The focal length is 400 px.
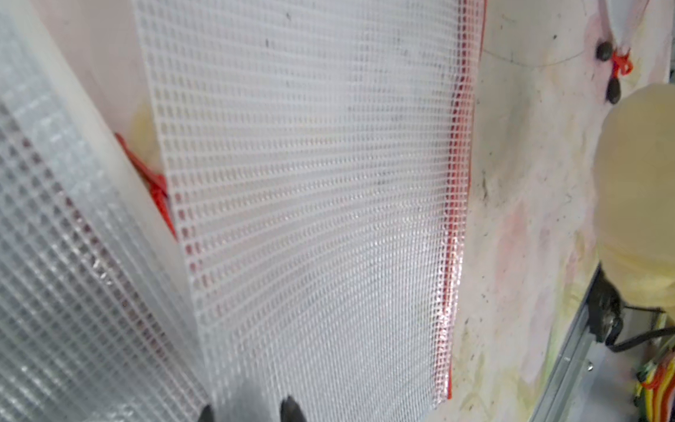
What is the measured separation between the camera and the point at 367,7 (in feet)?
0.44

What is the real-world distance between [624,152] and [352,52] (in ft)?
0.40

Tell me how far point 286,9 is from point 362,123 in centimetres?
4.7

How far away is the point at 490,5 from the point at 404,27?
0.251ft

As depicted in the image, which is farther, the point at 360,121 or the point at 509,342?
the point at 509,342

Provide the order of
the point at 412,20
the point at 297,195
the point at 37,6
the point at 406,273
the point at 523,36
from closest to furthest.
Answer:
the point at 37,6 → the point at 297,195 → the point at 412,20 → the point at 406,273 → the point at 523,36

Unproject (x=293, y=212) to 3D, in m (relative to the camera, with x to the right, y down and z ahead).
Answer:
(-0.015, 0.000, 0.122)

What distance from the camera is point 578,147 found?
354mm

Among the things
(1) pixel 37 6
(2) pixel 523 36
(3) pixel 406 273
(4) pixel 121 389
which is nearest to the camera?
(1) pixel 37 6

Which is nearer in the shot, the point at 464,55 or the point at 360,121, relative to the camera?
the point at 360,121

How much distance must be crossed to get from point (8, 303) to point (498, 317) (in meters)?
0.28

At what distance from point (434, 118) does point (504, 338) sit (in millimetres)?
180

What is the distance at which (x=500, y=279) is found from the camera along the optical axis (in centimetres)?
27.7

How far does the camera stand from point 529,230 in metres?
0.30

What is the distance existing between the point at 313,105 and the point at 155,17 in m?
0.05

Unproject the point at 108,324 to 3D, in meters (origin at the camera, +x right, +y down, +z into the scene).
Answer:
(-0.056, 0.026, 0.087)

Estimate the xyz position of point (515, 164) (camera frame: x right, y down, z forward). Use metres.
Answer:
(0.102, -0.026, 0.265)

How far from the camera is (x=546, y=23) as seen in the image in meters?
0.27

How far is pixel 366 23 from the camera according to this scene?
13.7 centimetres

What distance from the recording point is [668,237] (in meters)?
0.18

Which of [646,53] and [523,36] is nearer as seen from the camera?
[523,36]

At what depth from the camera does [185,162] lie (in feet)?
0.31

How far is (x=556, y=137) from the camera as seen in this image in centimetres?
31.2
